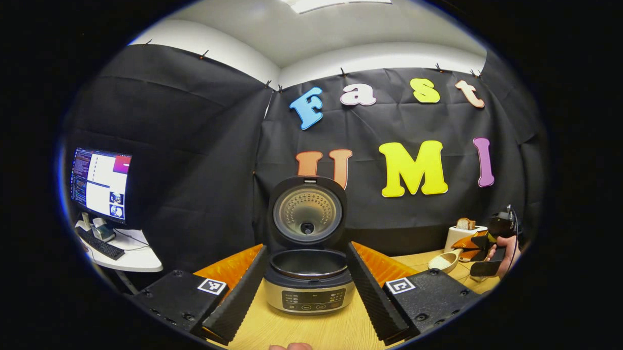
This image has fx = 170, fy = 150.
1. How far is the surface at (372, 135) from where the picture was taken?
It's 76.5 cm away.
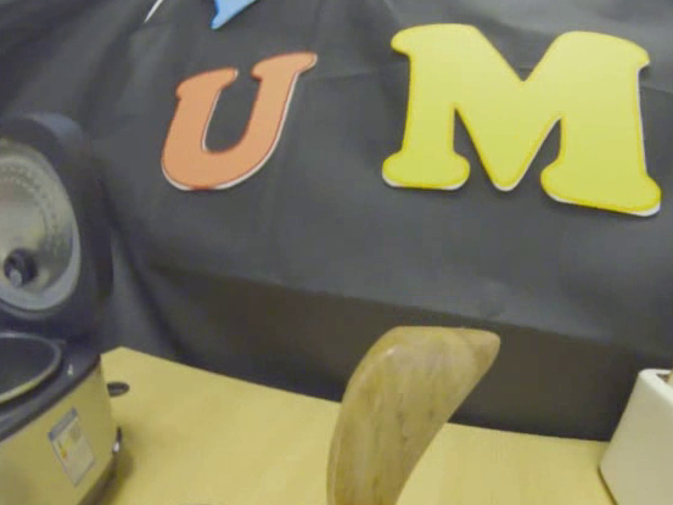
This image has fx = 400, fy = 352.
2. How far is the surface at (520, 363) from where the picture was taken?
It's 46.2 cm away.
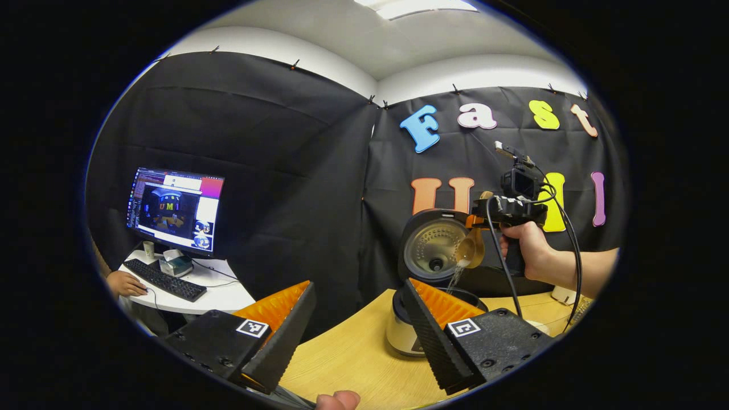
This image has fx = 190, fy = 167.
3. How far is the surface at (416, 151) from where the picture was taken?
It's 96.2 cm away.
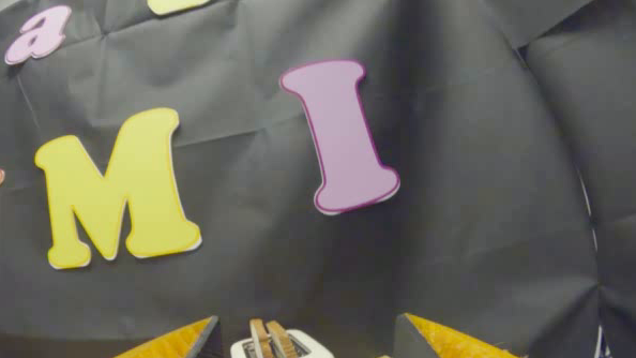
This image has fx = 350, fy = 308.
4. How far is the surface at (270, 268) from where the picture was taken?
It's 55.2 cm away.
